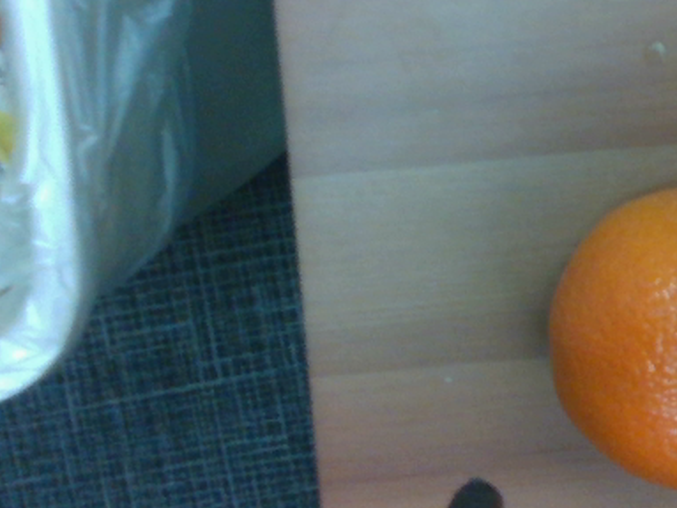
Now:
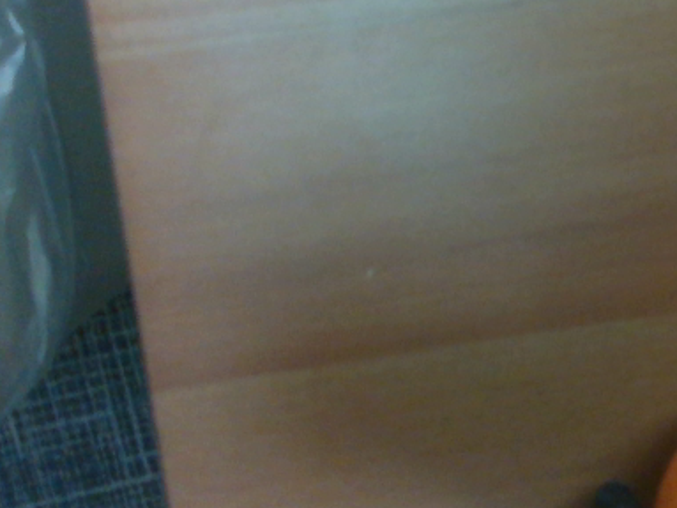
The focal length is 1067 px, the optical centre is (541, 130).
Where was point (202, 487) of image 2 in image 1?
[324, 247]
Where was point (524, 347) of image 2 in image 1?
[531, 170]
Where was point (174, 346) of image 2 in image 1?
[312, 155]
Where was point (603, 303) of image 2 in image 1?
[583, 144]
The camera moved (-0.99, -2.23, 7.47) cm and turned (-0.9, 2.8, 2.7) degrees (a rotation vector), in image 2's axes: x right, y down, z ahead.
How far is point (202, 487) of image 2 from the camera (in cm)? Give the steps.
Same point in image 1: (324, 247)
Lens distortion: small
Corrected for the turn = (324, 247) rotated by (0.9, -2.8, -2.7) degrees = (275, 243)
Disparity in y = 243 - 487 = -244 px
Pixels from centre = 243 - 130 = 113 px
Depth = (focal length * move down - pixels from centre * move ahead) / disparity = (1067 * (-2.23) - 113 * 7.47) / (-244) = (-2379.41 - 844.11) / (-244) = -3223.52 / (-244) = 13.2 cm
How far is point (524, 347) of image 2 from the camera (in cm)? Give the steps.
Same point in image 1: (531, 170)
Lens distortion: small
Corrected for the turn = (531, 170) rotated by (0.9, -2.8, -2.7) degrees = (480, 155)
Disparity in y = 155 - 347 = -192 px
Pixels from centre = 155 - 130 = 25 px
Depth = (focal length * move down - pixels from centre * move ahead) / disparity = (1067 * (-2.23) - 25 * 7.47) / (-192) = (-2379.41 - 186.75) / (-192) = -2566.16 / (-192) = 13.4 cm
